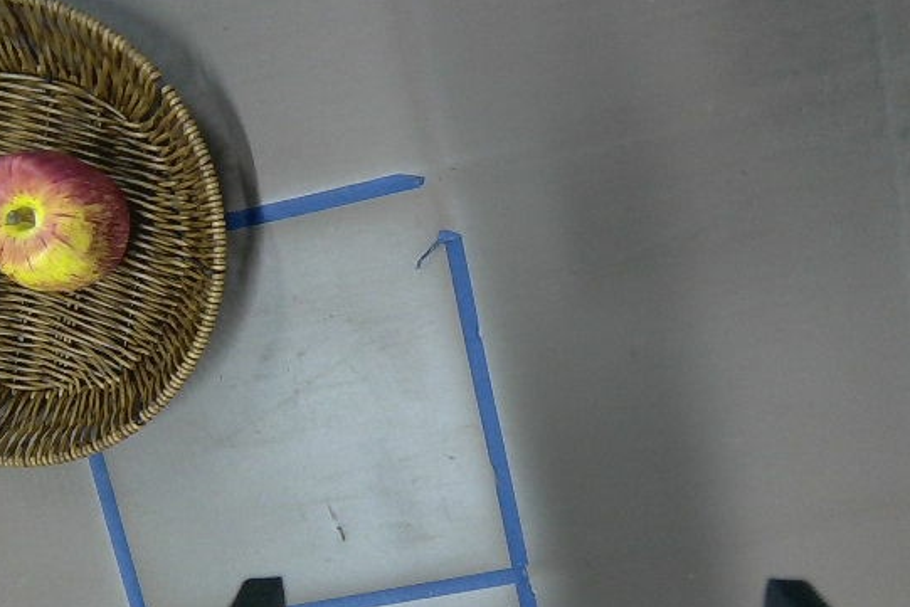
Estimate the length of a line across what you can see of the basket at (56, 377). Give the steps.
Real span: about 23.7 cm
Edge pixels: (63, 5), (63, 461)
Span in the image = 461 - 5 = 456 px
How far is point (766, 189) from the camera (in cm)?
41.4
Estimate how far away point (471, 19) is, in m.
0.412
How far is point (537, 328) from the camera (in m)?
0.433
